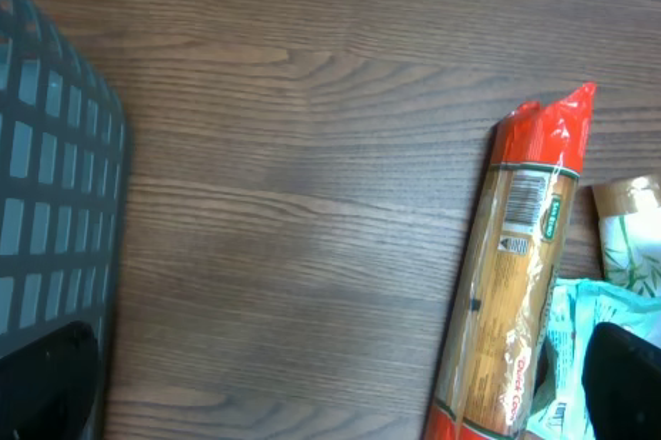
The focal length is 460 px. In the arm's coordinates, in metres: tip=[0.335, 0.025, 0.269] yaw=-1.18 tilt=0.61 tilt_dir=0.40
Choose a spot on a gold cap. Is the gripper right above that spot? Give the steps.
Gold cap: pixel (631, 195)
Going straight down, the gripper lands at: (332, 280)
Error right in the image: about 0.221 m
Error up in the image: about 0.066 m
Image right, in the arm's axes = (cos(yaw), sin(yaw)) = (cos(-1.18), sin(-1.18)) = (0.381, -0.925)
Image up, in the arm's axes = (-sin(yaw), cos(yaw)) = (0.925, 0.381)
Move = error right * image right + error up * image up = 0.221 * (0.381, -0.925) + 0.066 * (0.925, 0.381) = (0.145, -0.179) m
New position = tip + move = (0.335, 0.025) + (0.145, -0.179) = (0.480, -0.154) m
Distance to move = sqrt(0.145^2 + (-0.179)^2) = 0.230 m
Lined up (within 0.02 m)? 0.230 >= 0.02, so no
